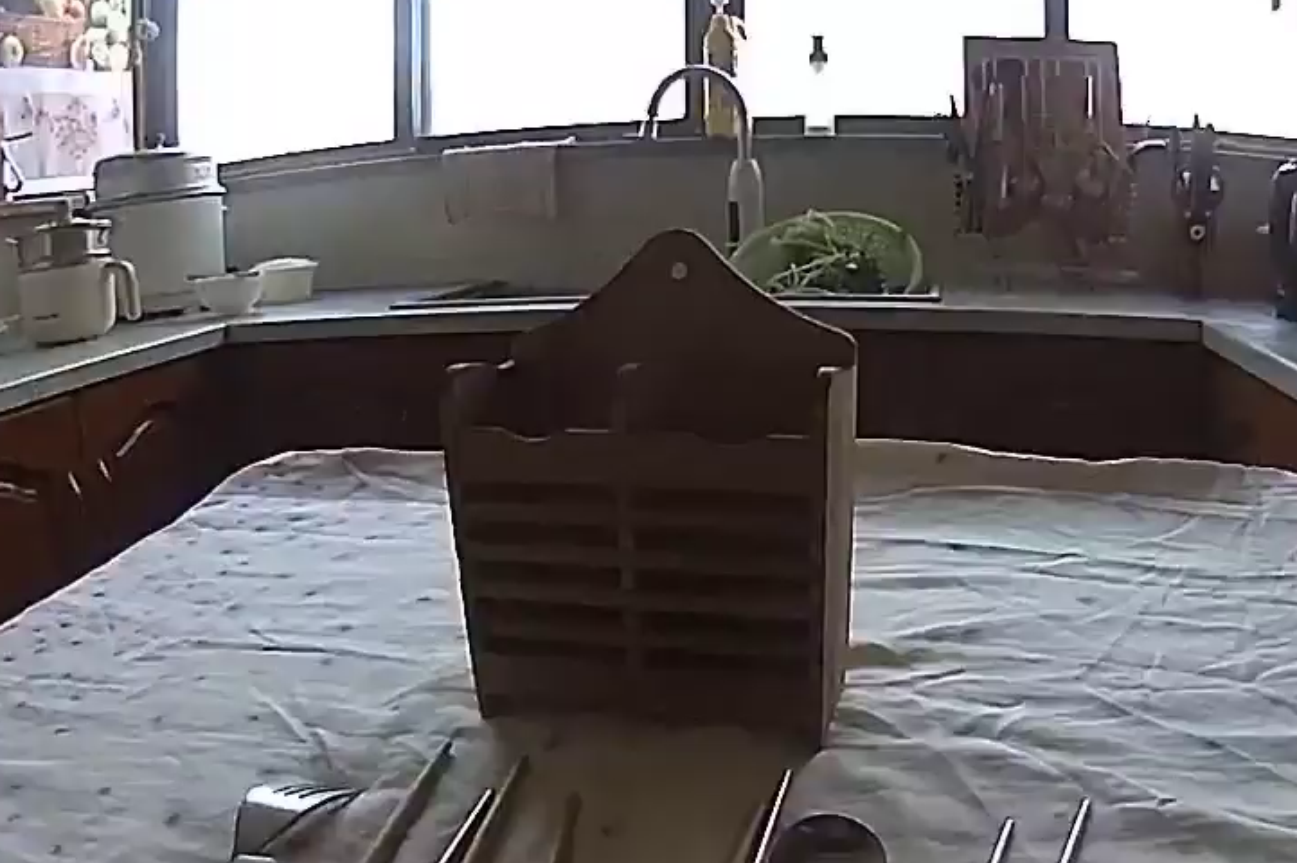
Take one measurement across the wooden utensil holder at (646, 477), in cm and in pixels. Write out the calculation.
Physical span ≈ 19.2 cm
Opposite edges: (637, 718), (657, 236)
Span in pixels = √((657 − 637)² + (718 − 236)²) = 482 px
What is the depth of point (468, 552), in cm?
41.6
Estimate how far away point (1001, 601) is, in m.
0.545
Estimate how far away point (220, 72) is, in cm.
217.6
